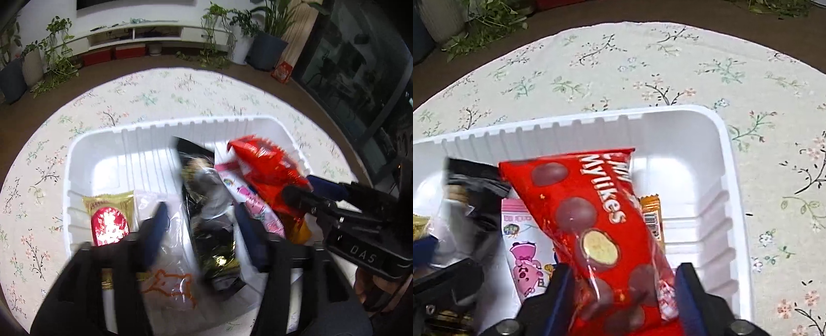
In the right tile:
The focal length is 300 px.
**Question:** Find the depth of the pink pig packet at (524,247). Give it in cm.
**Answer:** Estimated at 14.8cm.

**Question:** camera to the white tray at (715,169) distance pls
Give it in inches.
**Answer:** I'd estimate 6.3in.

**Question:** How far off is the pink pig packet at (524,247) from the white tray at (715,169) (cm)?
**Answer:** Around 11.2cm.

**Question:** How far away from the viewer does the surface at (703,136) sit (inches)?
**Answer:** The camera is 7.0in from the surface at (703,136).

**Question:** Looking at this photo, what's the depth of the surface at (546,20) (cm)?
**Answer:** Depth: 163.6cm.

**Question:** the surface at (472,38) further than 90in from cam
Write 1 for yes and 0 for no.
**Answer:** 0

